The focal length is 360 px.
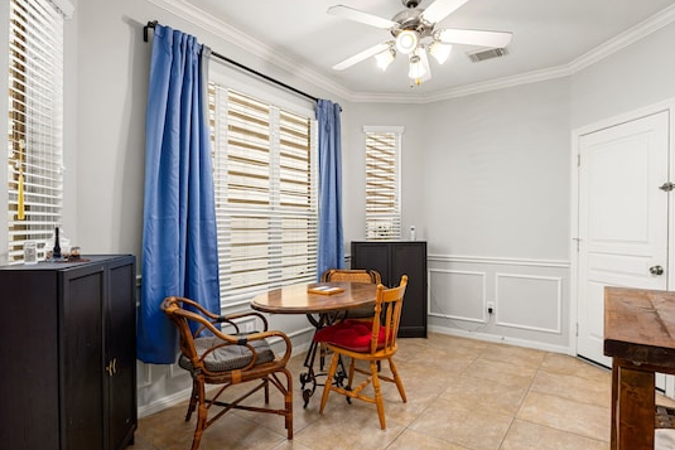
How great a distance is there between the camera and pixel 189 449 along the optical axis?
2.08 metres

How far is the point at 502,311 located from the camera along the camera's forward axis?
408 centimetres

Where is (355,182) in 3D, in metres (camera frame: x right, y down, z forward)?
(0.22, -0.52, 4.49)

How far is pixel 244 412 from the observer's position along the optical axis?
2.54 meters

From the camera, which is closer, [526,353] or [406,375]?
[406,375]

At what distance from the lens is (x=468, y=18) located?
2887 mm

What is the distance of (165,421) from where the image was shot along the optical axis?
239cm

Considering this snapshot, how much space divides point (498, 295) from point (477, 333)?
512 mm

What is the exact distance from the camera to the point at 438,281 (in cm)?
446

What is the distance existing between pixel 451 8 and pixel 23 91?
7.54ft

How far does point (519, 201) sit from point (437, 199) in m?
0.91

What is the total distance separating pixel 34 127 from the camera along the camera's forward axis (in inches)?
73.2

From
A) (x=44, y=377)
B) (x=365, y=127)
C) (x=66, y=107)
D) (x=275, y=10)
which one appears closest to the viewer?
(x=44, y=377)

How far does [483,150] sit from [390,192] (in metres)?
1.16

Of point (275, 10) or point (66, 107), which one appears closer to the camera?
point (66, 107)

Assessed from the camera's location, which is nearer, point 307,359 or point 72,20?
point 72,20

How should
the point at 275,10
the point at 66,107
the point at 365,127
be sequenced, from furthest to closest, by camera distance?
the point at 365,127 > the point at 275,10 > the point at 66,107

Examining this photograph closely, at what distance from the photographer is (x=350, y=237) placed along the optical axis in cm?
444

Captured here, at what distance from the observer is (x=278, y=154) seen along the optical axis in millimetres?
3516

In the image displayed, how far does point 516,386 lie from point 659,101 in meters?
2.53

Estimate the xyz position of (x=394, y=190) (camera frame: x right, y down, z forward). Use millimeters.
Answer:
(706, -419, 4549)

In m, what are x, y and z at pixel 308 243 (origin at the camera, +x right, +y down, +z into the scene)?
(-0.31, 0.21, 3.90)

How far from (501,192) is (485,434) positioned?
8.73 feet
